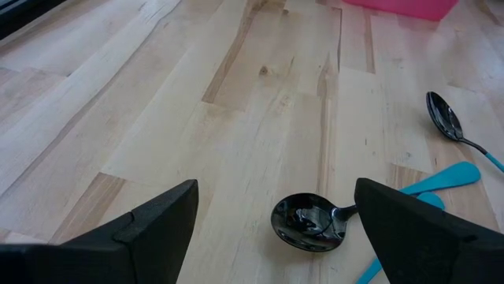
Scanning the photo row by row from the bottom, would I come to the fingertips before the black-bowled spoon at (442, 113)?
Yes.

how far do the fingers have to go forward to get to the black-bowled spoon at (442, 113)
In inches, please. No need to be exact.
Around 6 in forward.

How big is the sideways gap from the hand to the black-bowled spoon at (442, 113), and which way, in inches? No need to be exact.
Probably 7 in right.

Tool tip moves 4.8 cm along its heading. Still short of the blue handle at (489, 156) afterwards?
yes

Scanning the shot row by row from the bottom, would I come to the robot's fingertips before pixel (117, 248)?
No.

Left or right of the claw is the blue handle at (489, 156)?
Going by the photo, right.

